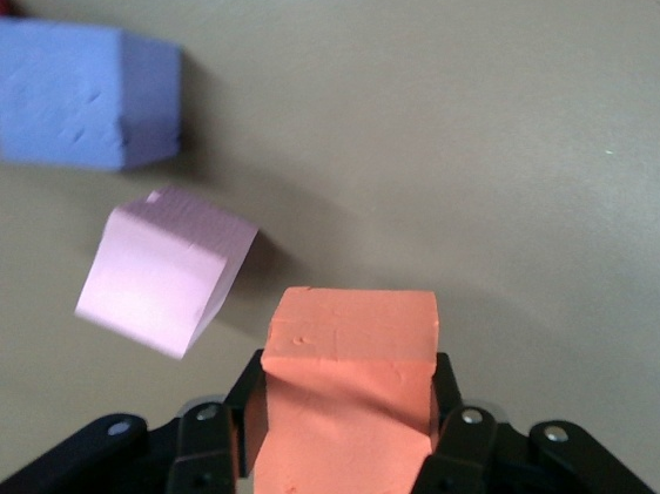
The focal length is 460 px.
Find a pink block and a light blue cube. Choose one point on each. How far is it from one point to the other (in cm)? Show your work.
Pink block: at (170, 254), depth ~ 22.1 cm
Light blue cube: at (89, 94), depth ~ 20.1 cm
Offset across the image ~ 7.7 cm
Depth offset = 22.1 - 20.1 = 2.0 cm
Total distance = sqrt(offset across the image**2 + depth offset**2) = sqrt(7.7**2 + 2.0**2) = 8.0 cm
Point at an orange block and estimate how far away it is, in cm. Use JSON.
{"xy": [348, 361], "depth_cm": 14.0}
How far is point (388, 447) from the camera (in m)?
0.147
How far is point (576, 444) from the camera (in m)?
0.103
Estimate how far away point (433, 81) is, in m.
0.253
